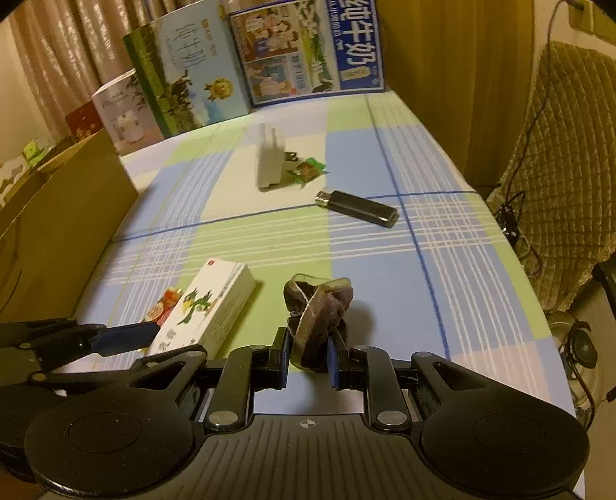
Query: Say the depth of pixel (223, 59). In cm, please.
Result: 43.3
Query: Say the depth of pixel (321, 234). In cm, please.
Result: 27.0
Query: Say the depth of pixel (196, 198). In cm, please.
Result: 35.4
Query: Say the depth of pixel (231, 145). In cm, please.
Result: 44.1
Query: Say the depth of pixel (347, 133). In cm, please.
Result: 39.7
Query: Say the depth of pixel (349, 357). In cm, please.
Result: 9.9
